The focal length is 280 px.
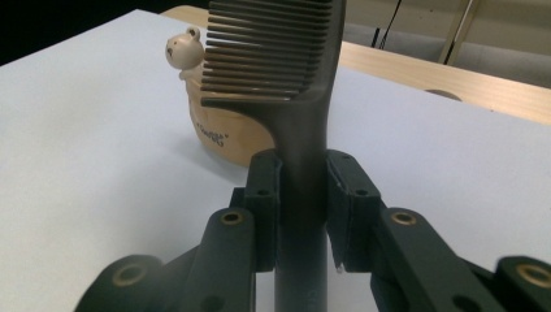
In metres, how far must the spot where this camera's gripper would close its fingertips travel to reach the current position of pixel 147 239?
0.146

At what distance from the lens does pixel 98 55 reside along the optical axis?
42.1 cm

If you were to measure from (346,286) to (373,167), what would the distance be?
0.100 metres

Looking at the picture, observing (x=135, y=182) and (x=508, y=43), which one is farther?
(x=508, y=43)

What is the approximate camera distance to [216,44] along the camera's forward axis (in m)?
0.086

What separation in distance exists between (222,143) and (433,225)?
6.42 inches

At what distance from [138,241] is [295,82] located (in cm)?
17.9

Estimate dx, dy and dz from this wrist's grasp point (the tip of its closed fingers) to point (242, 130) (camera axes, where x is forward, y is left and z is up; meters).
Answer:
(0.095, 0.033, 0.025)

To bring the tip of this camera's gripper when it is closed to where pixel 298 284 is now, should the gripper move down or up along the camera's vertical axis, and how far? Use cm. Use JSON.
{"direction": "down", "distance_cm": 3.4}

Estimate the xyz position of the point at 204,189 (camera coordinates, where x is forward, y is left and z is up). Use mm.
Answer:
(230, 57, -27)

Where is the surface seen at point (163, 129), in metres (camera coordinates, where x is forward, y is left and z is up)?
(0.287, 0.114, 0.027)

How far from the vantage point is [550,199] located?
0.647ft

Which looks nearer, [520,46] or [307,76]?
[307,76]

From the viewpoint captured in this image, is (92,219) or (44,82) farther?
(44,82)

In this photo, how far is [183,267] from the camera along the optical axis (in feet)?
0.206

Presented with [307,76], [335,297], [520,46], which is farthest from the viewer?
[520,46]

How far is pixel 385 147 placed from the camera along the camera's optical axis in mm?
245

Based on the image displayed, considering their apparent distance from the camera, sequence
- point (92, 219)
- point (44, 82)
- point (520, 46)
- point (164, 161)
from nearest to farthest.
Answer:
point (92, 219) → point (164, 161) → point (44, 82) → point (520, 46)

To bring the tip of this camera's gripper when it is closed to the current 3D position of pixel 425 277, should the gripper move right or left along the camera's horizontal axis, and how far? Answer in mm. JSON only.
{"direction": "right", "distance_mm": 18}

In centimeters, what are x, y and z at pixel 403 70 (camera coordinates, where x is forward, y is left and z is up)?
(36.6, -16.7, 11.0)

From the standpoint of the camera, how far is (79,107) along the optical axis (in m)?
0.328

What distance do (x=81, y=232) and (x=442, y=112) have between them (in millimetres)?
328

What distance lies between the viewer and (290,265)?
88mm

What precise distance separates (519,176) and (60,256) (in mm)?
343

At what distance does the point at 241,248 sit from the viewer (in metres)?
0.058

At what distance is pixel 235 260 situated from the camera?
0.055m

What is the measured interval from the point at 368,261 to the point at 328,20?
0.070m
